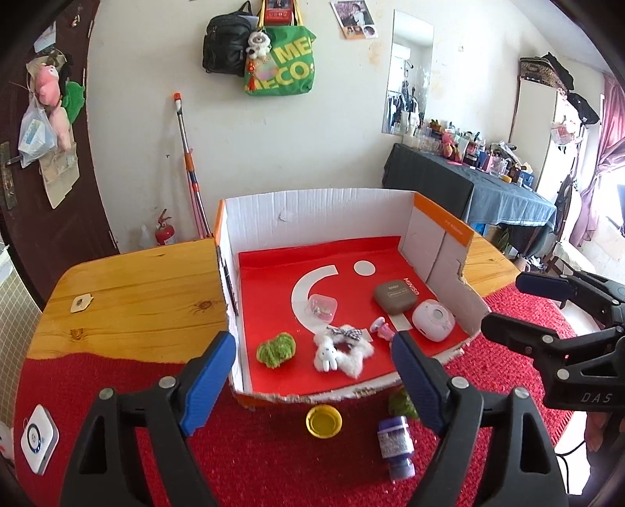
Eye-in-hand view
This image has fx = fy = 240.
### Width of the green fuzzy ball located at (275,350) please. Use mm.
25

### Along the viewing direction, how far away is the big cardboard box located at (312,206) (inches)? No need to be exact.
12

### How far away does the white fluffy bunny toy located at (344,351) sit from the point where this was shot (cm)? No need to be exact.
22

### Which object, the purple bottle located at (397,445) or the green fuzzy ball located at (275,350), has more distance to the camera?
green fuzzy ball

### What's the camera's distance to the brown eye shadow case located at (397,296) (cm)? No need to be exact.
27

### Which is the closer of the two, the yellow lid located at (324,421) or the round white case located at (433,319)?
yellow lid

